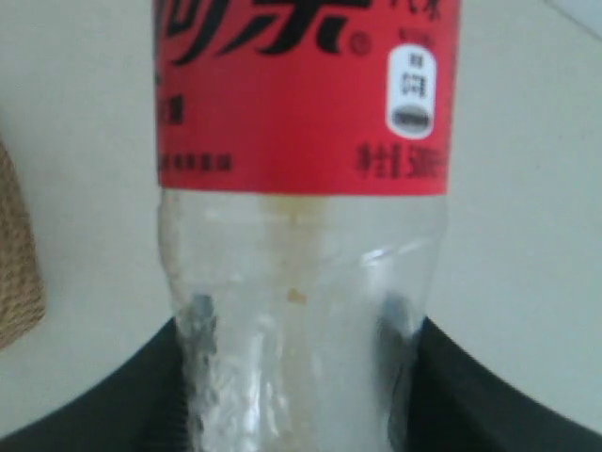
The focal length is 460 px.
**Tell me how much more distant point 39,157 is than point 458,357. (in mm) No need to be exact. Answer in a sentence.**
The depth of point 39,157 exceeds that of point 458,357 by 203mm.

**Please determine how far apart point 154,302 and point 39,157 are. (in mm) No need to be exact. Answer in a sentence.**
From point 154,302 to point 39,157 it is 115mm.

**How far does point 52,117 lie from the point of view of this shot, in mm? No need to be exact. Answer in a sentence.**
Point 52,117 sits 292mm from the camera.

